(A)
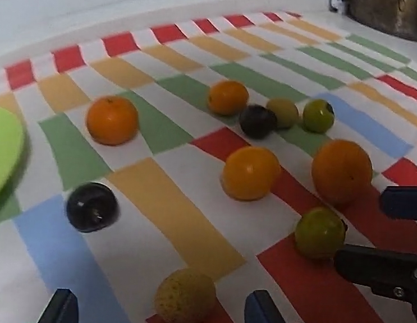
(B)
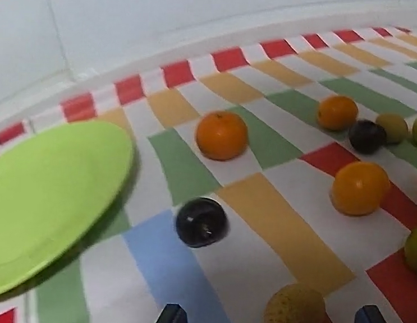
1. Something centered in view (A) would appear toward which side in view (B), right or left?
Right.
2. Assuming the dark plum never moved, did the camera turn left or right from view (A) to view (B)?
Left.
